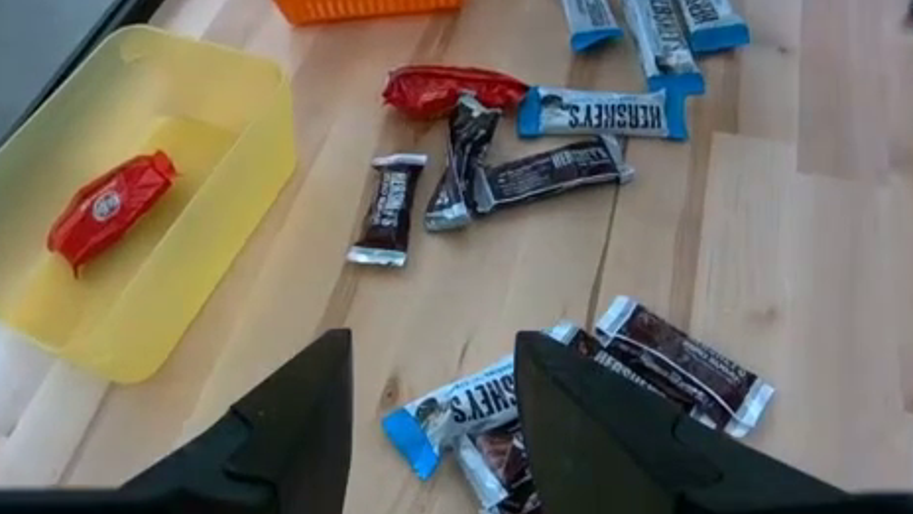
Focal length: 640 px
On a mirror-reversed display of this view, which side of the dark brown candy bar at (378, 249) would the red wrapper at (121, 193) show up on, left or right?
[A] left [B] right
B
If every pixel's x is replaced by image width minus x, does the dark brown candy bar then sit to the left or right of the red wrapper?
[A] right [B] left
B
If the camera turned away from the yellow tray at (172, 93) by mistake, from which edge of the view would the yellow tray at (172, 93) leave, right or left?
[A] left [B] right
A
